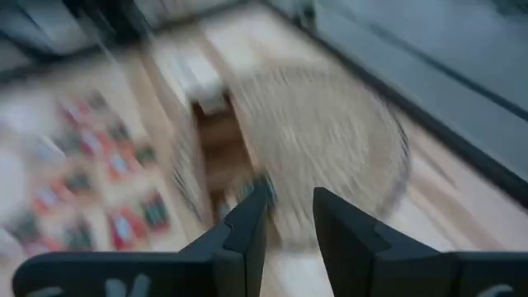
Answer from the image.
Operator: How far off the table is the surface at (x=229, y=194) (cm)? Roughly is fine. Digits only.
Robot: 5
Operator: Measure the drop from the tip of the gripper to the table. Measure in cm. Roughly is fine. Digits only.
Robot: 24
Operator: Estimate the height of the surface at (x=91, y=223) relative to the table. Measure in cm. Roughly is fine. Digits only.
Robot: 0
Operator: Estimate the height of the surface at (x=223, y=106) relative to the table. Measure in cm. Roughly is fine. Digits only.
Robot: 4
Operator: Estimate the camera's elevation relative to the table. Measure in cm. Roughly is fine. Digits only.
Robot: 34
